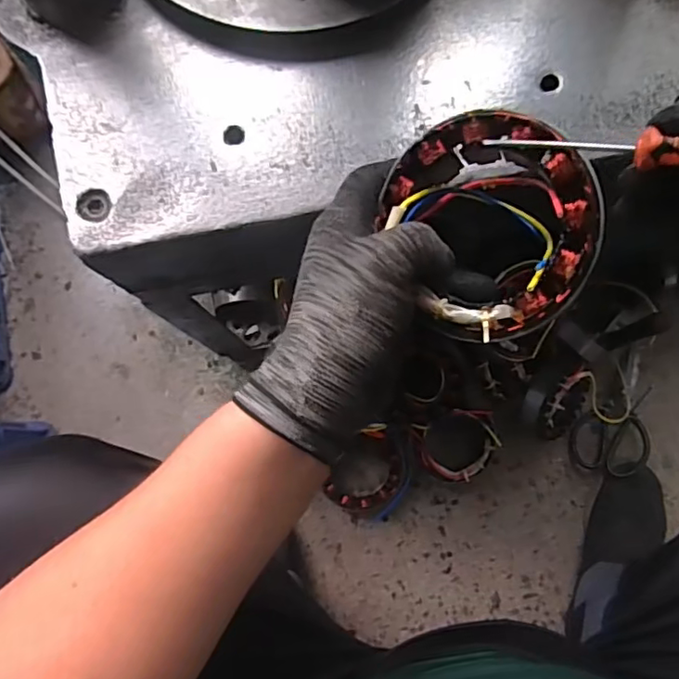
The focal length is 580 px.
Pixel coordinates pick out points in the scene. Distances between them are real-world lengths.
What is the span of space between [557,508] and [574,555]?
2.66 inches

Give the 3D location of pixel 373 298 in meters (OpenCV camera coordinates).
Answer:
(0.017, -0.018, 0.261)

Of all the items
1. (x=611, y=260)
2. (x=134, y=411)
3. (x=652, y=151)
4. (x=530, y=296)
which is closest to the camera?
(x=652, y=151)

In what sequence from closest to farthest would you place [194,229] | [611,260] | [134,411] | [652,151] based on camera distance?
1. [652,151]
2. [194,229]
3. [611,260]
4. [134,411]

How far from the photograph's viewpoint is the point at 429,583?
2.557ft

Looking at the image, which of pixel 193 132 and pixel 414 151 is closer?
pixel 414 151

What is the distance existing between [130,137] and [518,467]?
64.3cm

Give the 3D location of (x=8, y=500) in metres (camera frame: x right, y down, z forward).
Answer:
(-0.182, 0.092, 0.348)

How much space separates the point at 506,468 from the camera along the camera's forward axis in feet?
2.639

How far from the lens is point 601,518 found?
0.760 metres

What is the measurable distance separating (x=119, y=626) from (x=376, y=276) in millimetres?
188

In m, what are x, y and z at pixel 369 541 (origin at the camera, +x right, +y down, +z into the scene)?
(0.047, 0.281, 0.791)

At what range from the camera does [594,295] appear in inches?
30.91

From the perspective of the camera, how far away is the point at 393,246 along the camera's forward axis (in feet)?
0.886

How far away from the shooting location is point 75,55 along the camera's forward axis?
0.430 meters

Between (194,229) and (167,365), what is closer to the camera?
(194,229)

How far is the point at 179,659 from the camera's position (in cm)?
28.0

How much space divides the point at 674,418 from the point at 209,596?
0.794 m

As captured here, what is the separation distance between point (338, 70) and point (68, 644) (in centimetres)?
37.4

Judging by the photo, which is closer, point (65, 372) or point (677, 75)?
point (677, 75)

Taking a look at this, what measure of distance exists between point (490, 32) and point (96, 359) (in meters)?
0.670

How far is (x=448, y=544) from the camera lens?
2.592 feet

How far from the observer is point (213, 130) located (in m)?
0.413
